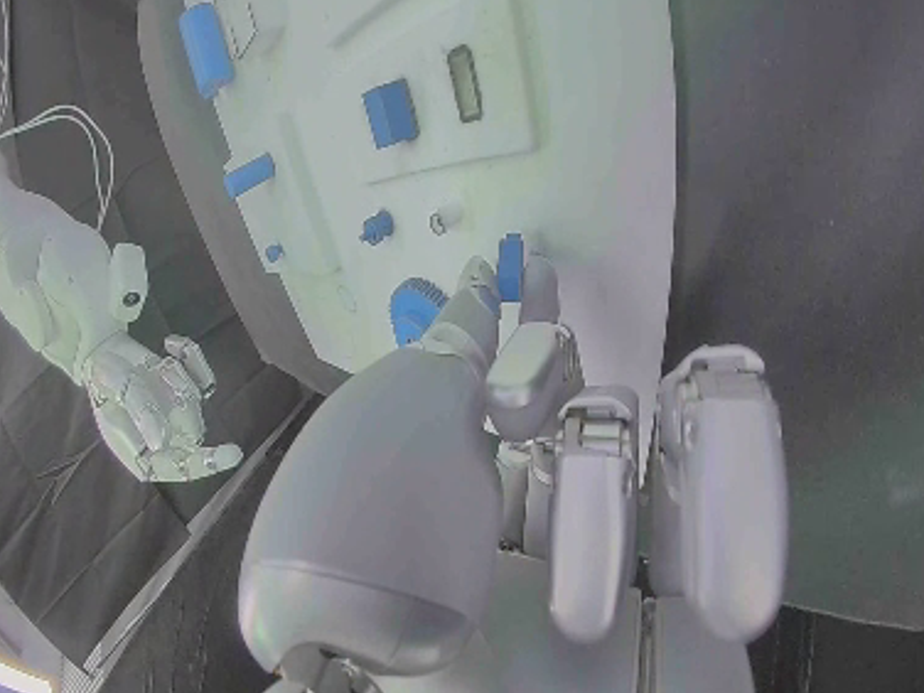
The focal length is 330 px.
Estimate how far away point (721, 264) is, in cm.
10.5
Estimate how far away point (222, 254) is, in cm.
48.7
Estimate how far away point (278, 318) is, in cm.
44.5
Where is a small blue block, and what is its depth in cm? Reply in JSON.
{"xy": [391, 109], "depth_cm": 12.6}
